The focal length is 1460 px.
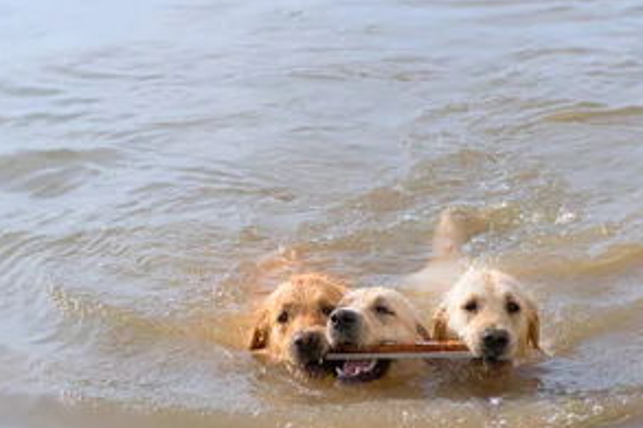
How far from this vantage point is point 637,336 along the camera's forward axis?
23.3ft

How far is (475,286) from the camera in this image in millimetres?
6745

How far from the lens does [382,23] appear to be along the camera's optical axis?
1198 centimetres

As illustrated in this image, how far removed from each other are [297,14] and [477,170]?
3450mm

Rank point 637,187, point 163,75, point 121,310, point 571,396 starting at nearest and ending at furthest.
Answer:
point 571,396
point 121,310
point 637,187
point 163,75

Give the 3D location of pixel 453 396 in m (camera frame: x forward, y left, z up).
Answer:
(6.35, -0.57, -0.79)

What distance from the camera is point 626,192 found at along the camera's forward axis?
884 cm

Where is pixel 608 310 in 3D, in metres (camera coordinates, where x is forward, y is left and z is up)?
(7.48, -1.48, -0.50)

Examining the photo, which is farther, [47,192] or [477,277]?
[47,192]

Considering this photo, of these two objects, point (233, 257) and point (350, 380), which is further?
point (233, 257)

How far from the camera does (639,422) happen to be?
227 inches

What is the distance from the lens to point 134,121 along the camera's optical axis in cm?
1001

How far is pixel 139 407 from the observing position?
625 cm

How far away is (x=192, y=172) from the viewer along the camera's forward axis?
9248 mm

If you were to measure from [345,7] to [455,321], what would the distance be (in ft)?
19.8

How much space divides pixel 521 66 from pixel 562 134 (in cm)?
130

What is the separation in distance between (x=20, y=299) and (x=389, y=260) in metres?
2.11

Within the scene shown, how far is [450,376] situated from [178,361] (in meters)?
1.31

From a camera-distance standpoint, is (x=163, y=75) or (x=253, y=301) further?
(x=163, y=75)

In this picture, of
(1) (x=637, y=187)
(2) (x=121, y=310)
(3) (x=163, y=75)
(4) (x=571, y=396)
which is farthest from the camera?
(3) (x=163, y=75)

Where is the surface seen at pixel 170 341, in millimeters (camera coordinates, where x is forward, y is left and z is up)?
(7261, 747, -628)

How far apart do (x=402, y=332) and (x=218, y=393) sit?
36.7 inches

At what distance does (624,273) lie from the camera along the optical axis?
25.8ft
